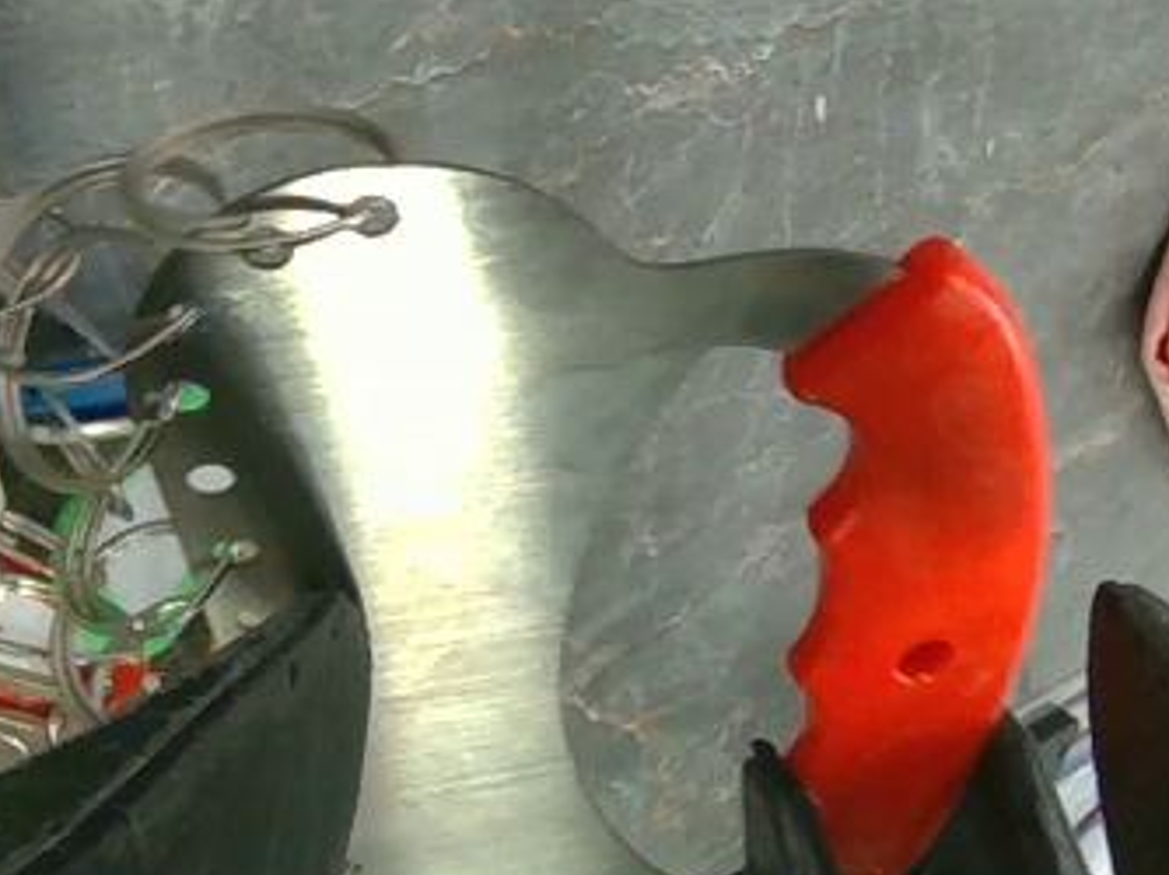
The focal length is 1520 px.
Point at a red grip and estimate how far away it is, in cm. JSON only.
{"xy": [936, 505], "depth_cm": 15.7}
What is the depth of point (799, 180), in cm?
29.5
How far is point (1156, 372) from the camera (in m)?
0.449
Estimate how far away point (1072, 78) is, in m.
0.364
